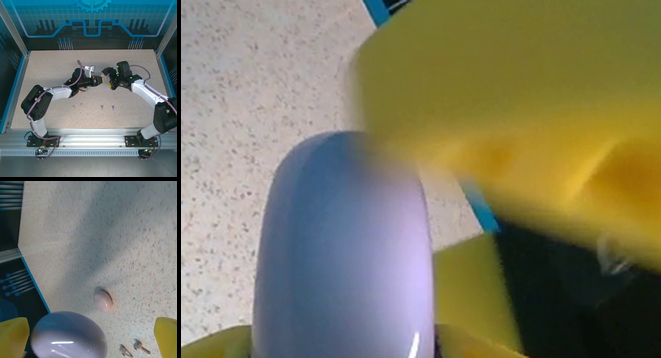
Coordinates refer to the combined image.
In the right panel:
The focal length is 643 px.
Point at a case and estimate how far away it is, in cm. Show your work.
Position in the image: (342, 315)
Edge pixels: (252, 328), (434, 328)
Span in pixels = 434 - 252 = 182 px
Actual span ~ 1.9 cm
Depth = focal length * actual span / span in pixels = 643 * 1.9 / 182 = 6.7 cm
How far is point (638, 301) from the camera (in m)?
0.145
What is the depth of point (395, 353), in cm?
6.2
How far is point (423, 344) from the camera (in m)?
0.064
